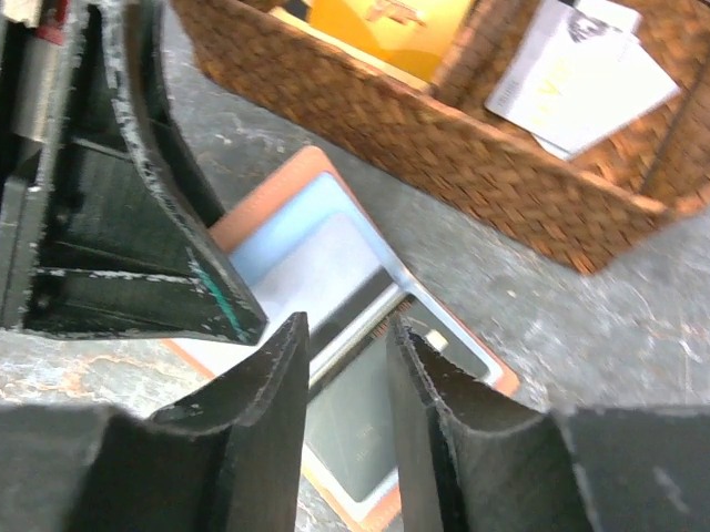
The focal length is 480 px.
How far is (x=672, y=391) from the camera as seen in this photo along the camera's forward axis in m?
0.23

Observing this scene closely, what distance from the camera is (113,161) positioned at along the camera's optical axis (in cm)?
13.5

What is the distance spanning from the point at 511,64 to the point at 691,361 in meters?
0.18

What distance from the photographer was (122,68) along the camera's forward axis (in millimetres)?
115

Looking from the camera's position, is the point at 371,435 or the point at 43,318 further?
the point at 371,435

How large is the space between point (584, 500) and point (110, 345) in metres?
0.26

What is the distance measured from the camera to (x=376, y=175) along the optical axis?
0.860 ft

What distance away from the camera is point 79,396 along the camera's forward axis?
238mm

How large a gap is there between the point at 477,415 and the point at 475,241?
0.19 metres

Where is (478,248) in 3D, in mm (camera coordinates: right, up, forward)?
(64, 9, 249)

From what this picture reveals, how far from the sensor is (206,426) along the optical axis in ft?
0.22

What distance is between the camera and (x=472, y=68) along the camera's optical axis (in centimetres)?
23.7

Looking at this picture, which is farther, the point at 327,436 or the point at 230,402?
the point at 327,436

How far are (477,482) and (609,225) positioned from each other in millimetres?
171

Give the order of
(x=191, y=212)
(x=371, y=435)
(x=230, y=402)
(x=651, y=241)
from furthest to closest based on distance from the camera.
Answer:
(x=651, y=241) → (x=371, y=435) → (x=191, y=212) → (x=230, y=402)

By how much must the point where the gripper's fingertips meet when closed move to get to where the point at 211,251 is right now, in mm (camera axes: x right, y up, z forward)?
(-44, 22, 6)

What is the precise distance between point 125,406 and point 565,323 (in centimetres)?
22.2

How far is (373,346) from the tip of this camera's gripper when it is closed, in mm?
87

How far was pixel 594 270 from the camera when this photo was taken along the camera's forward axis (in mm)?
237

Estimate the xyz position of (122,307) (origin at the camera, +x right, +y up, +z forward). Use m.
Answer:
(-0.078, -0.014, 0.159)

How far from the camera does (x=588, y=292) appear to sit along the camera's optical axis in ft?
0.79

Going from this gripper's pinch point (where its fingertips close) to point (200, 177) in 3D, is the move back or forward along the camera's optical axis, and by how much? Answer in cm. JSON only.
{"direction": "forward", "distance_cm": 4.2}

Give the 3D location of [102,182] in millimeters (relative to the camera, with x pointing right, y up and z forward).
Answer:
(-73, 24, 138)

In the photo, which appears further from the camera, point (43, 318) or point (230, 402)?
point (43, 318)

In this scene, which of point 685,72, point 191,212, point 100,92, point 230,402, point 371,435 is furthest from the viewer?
point 685,72

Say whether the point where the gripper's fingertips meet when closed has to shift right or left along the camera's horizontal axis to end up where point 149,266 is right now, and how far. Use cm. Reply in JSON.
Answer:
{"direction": "left", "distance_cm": 6.4}
